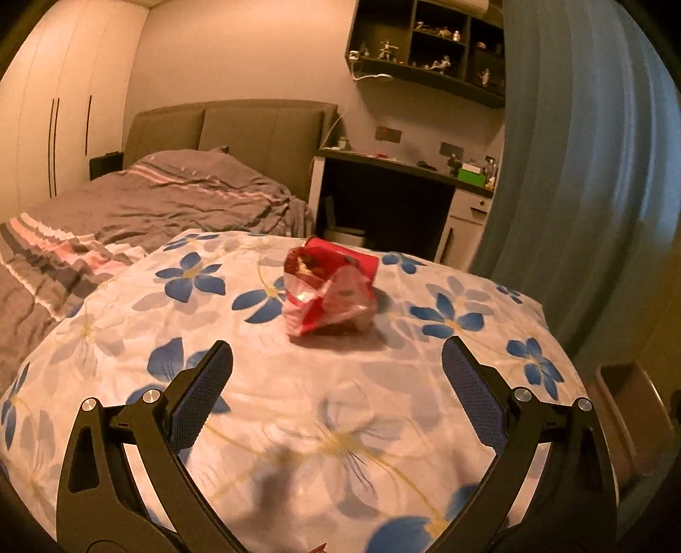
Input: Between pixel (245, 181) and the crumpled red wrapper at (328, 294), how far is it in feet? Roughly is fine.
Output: ~4 feet
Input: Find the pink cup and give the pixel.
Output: Not in this picture
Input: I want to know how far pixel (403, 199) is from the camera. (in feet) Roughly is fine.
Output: ~5 feet
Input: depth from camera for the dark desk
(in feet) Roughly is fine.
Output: ~5 feet
